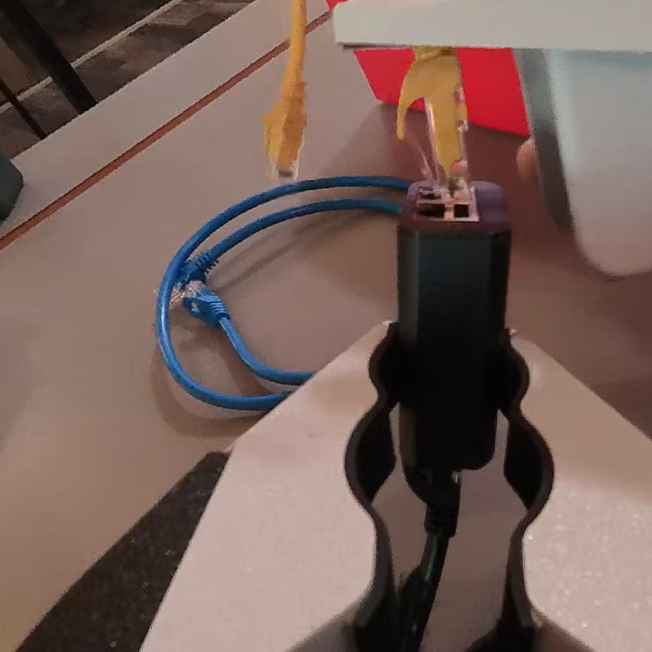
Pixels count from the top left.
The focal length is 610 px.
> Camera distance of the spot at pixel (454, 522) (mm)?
~132 mm
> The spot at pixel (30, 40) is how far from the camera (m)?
~1.992 m
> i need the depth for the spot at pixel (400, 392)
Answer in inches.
~5.0 in
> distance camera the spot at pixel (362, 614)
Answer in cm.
~6.7 cm
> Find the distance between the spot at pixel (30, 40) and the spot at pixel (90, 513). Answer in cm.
~201.5 cm
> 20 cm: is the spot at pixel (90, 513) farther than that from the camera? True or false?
true
